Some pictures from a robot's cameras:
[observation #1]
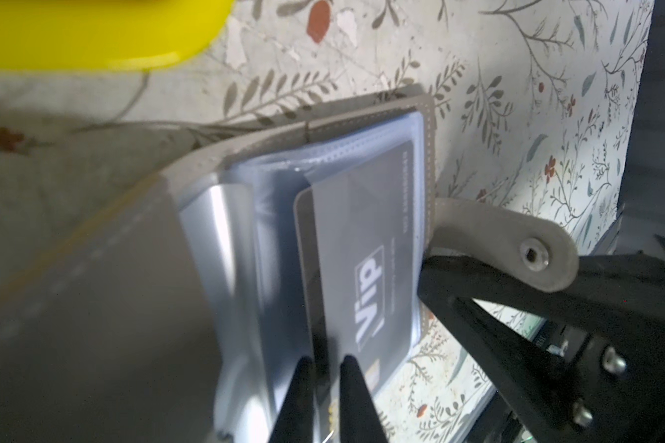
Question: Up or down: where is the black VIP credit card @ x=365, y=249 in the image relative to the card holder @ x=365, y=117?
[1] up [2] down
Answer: [2] down

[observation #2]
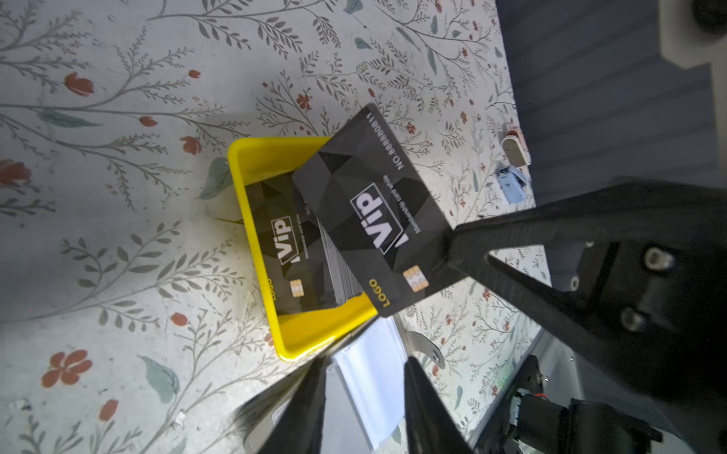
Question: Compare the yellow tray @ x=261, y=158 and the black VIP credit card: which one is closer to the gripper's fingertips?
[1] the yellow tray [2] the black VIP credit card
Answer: [2] the black VIP credit card

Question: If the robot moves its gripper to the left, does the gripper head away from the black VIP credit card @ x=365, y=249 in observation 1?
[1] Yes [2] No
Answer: [1] Yes

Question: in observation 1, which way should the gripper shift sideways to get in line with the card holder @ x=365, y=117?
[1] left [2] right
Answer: [2] right

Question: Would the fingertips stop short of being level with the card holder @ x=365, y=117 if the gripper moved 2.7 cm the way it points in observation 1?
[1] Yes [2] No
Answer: [1] Yes

